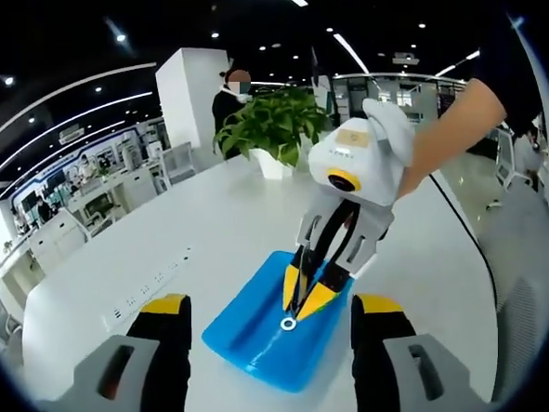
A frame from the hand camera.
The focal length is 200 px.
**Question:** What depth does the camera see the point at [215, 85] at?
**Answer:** 279 cm

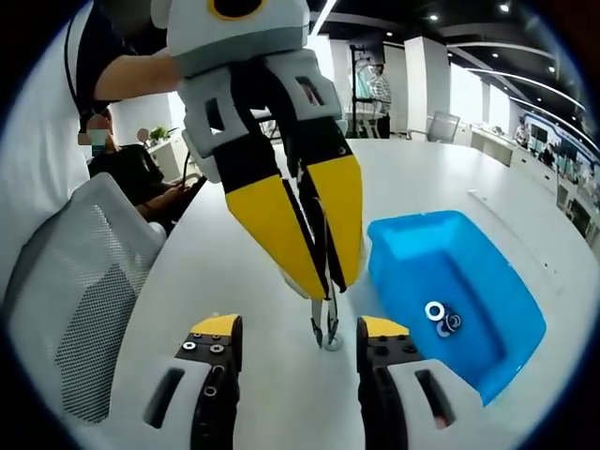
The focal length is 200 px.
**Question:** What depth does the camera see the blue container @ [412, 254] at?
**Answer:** 18 cm

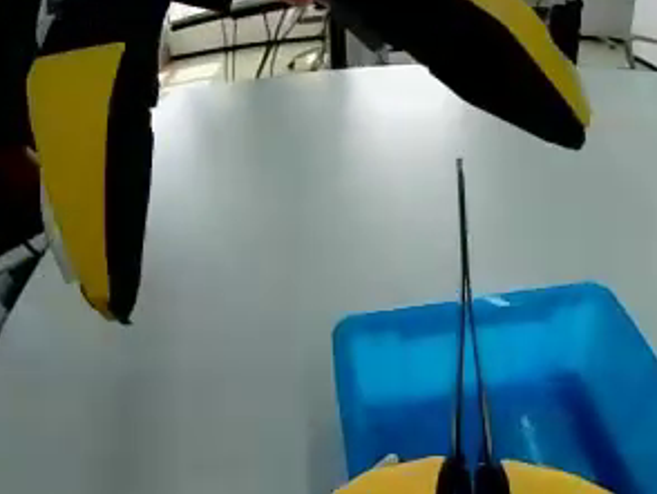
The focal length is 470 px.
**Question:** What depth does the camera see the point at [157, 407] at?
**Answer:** 23 cm

